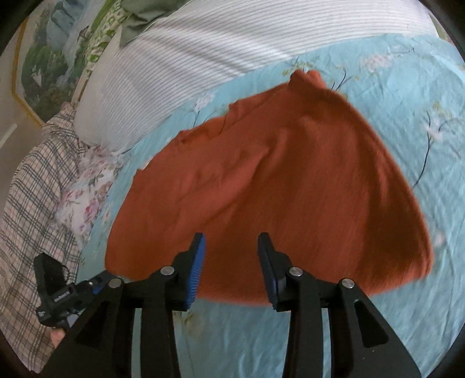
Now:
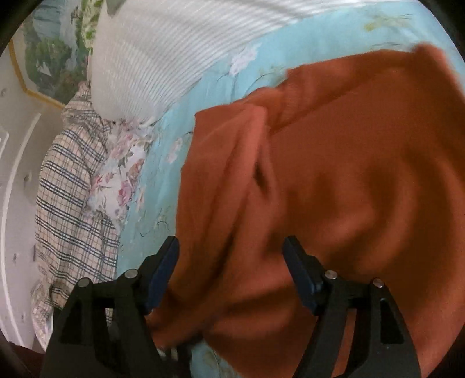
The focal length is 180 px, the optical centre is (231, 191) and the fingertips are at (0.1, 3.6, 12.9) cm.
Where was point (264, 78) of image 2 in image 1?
[216, 112]
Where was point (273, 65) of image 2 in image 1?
[223, 103]
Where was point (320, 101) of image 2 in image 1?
[245, 118]
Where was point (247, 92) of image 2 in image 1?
[204, 121]
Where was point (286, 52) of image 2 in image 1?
[233, 94]
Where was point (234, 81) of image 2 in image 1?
[196, 116]
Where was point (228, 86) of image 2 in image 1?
[192, 119]
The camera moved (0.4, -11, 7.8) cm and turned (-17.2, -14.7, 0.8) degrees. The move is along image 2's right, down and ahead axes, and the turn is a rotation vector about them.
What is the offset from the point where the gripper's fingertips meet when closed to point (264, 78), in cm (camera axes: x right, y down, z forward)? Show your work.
Match in image 1: (216, 112)
Lens distortion: too large to triangulate
Depth by eye ≈ 20.6 cm
Right of the camera ≈ 4.4 cm
Down from the camera ≈ -15.3 cm
From the fingertips = (right, down, depth) − fingertips = (4.4, -15.3, 20.6) − (0.1, 3.6, 12.9) = (4.3, -18.9, 7.7) cm
If I closed now, would that point be between the fingertips? no
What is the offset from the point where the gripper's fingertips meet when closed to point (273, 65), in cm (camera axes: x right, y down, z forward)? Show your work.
Match in image 1: (223, 103)
Lens distortion: too large to triangulate
Depth by eye ≈ 19.7 cm
Right of the camera ≈ 5.7 cm
Down from the camera ≈ -17.3 cm
From the fingertips = (right, down, depth) − fingertips = (5.7, -17.3, 19.7) − (0.1, 3.6, 12.9) = (5.6, -20.9, 6.8) cm
If I closed now, would that point be between the fingertips? no
